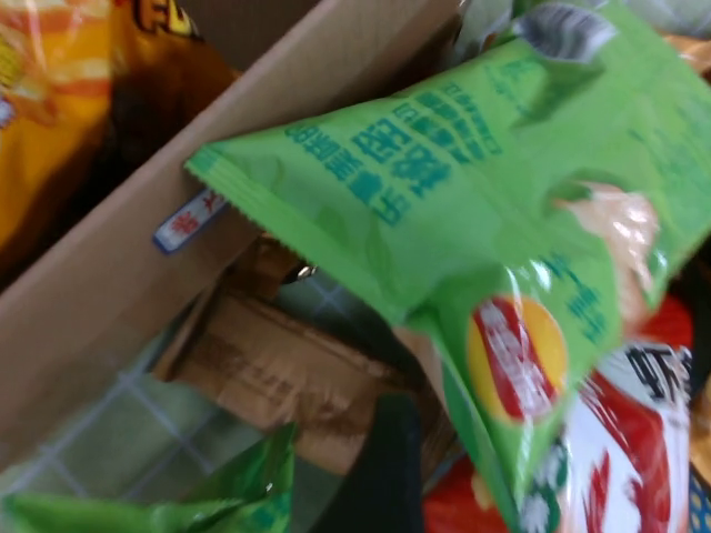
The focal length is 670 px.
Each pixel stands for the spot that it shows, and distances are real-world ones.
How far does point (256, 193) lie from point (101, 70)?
9.3 cm

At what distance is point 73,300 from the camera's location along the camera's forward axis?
203 millimetres

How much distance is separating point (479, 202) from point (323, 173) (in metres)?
0.04

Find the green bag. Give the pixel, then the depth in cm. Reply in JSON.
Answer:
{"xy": [500, 199], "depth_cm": 19.1}

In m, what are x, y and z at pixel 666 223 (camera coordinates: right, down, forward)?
(0.099, -0.016, 0.212)

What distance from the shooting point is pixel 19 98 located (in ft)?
0.69

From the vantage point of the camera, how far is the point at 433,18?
27.9 centimetres

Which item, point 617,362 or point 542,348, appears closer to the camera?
point 542,348

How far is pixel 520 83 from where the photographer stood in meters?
0.22

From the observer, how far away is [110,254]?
0.20 metres

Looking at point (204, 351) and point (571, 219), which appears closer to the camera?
point (571, 219)

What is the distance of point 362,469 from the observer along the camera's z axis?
3.36 inches

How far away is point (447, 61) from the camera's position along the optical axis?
0.34 meters

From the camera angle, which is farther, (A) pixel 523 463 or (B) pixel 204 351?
(B) pixel 204 351

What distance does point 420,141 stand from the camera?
19.9 centimetres

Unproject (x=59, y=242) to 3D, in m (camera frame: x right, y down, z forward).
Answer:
(-0.079, -0.009, 0.184)

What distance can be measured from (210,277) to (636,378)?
0.567 ft

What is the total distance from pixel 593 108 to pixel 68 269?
169mm
